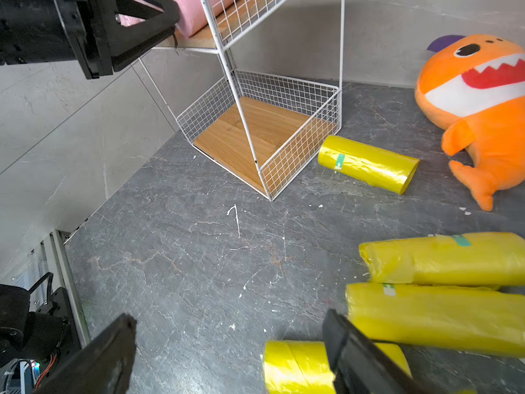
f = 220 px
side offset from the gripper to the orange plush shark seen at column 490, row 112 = 0.315 m to the right.
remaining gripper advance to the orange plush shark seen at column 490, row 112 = 0.229 m.
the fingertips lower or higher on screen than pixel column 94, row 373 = Higher.
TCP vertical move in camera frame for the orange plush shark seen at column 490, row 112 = Up.
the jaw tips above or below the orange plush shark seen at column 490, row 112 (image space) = Below.
